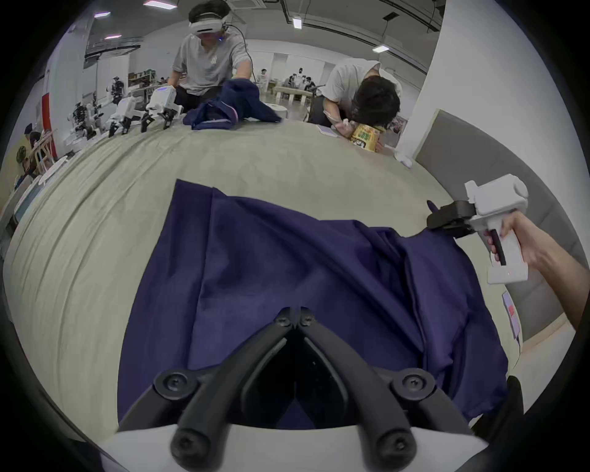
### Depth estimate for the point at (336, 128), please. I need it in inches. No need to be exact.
28 inches.

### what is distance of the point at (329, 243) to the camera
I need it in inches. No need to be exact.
7 inches.

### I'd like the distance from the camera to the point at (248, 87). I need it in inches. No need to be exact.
18 inches.

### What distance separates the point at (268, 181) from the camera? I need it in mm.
309 millimeters.

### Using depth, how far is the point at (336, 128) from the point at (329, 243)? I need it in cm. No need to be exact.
76 centimeters.

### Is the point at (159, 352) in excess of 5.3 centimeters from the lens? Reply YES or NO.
YES.

